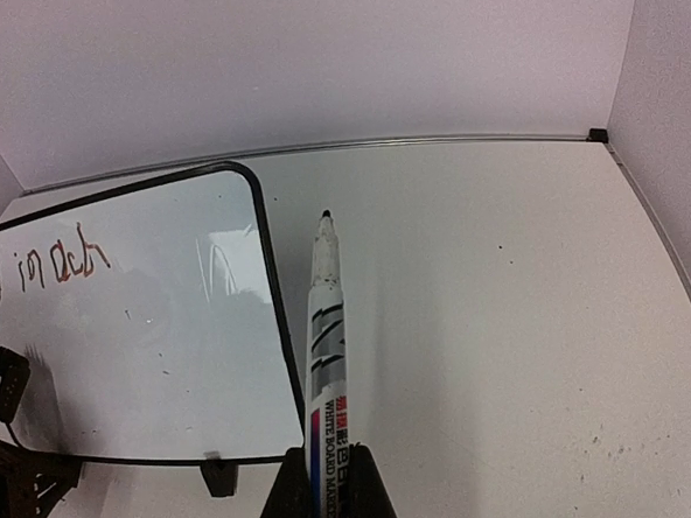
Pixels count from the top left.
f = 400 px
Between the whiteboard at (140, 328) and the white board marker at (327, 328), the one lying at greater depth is the whiteboard.
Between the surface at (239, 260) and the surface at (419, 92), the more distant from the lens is the surface at (419, 92).
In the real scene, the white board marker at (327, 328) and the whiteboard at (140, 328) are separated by 20.0 centimeters, point to point.
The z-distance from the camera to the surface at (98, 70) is 50.3 centimeters.
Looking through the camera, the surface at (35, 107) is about 54.7 centimeters away.
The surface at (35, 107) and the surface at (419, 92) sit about 67.1 centimeters from each other.
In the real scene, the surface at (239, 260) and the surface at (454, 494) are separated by 22.5 centimeters, point to point.
